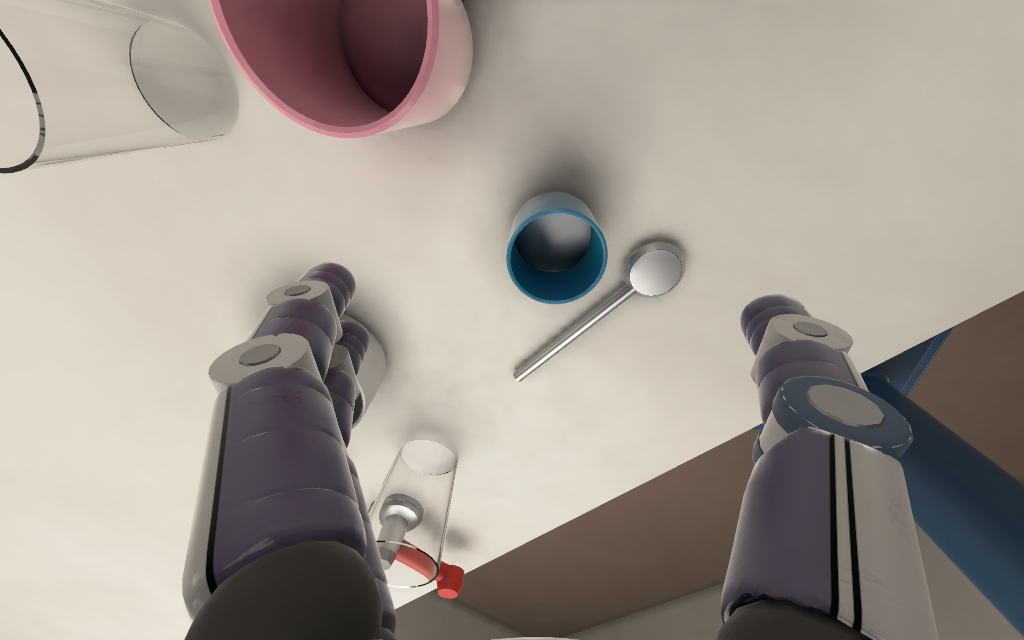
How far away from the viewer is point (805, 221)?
0.799 ft

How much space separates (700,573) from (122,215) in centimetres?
239.4

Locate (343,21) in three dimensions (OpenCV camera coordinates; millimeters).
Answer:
(-93, -165, 199)

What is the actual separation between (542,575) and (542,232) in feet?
7.162

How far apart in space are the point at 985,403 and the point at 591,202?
180.8 centimetres

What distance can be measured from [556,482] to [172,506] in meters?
0.497

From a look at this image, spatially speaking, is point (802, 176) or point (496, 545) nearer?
point (802, 176)

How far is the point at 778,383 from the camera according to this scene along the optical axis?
0.084 m

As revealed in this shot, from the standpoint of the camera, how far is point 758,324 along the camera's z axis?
0.111 meters

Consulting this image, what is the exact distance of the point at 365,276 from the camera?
284mm

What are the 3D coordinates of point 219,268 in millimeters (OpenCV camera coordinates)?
(-233, -41, 288)

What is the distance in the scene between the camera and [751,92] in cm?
20.9

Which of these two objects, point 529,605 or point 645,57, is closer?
point 645,57

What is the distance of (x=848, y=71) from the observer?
0.662 ft

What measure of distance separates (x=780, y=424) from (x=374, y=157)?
25.5 centimetres

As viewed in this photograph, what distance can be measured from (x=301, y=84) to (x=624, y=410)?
32.8 cm

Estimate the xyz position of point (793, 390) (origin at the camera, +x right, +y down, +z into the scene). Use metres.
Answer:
(0.059, 0.015, 0.075)

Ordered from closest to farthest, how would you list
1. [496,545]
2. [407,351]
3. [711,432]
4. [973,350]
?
[407,351], [711,432], [496,545], [973,350]

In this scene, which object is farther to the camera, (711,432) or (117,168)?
(711,432)

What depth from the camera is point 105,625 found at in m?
0.690

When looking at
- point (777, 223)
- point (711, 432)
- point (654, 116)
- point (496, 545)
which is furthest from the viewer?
point (496, 545)

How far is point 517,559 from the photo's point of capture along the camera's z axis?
6.054ft

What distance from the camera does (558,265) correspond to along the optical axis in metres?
0.268
